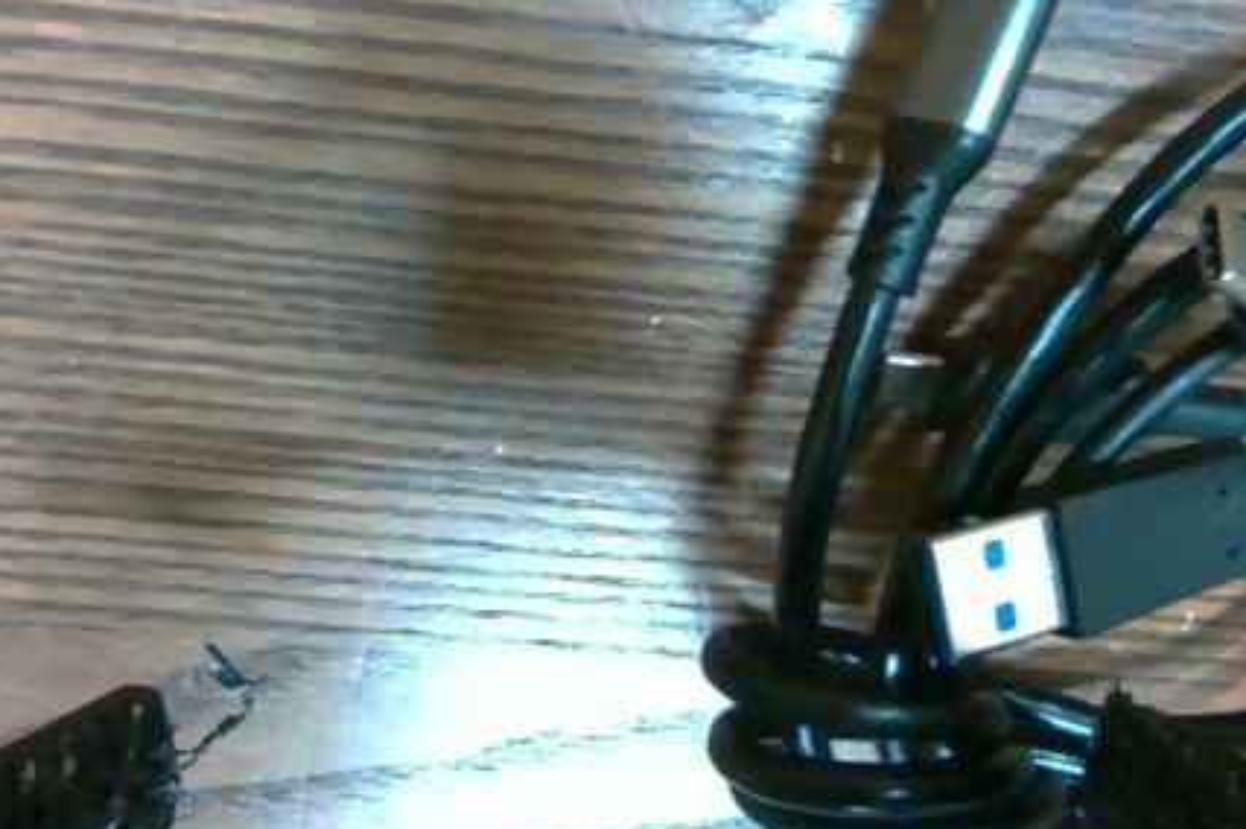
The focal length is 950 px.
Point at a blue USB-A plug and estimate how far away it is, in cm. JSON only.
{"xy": [1008, 582], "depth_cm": 8.7}
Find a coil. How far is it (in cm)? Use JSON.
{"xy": [859, 731], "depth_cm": 9.8}
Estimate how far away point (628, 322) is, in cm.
11.4
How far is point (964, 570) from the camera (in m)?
0.087
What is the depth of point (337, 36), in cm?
10.3
